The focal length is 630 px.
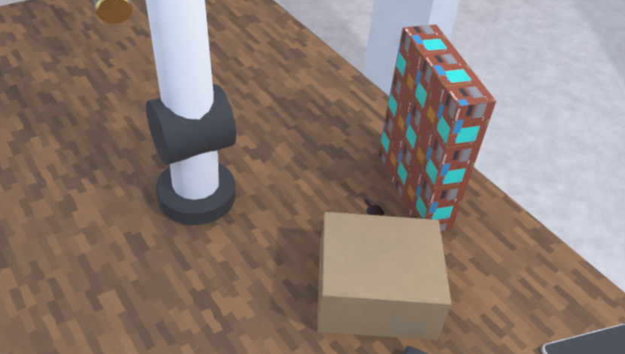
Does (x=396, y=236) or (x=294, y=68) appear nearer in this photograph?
(x=396, y=236)

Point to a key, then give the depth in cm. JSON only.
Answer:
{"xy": [374, 209], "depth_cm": 104.6}

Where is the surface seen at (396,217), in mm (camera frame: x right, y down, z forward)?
(124, 60, 919)

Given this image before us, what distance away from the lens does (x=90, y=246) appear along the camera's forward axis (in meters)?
0.952

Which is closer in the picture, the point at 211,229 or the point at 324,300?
the point at 324,300

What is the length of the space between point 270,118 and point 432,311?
20.86 inches

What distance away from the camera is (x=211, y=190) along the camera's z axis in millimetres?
995

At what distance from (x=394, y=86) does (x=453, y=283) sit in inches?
13.00

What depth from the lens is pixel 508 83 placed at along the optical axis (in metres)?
2.514

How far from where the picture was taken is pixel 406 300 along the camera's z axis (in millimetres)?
816

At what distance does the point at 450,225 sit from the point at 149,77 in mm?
670

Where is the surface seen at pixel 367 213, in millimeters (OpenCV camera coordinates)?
(92, 61, 1043)

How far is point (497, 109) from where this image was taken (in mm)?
2382

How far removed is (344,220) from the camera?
90.8 cm

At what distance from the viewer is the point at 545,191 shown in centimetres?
207.7

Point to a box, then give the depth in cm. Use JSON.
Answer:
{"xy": [382, 277], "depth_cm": 84.0}

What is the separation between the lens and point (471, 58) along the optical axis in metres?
2.625

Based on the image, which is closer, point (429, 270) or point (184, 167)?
point (429, 270)

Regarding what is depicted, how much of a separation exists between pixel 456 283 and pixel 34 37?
101.2 centimetres
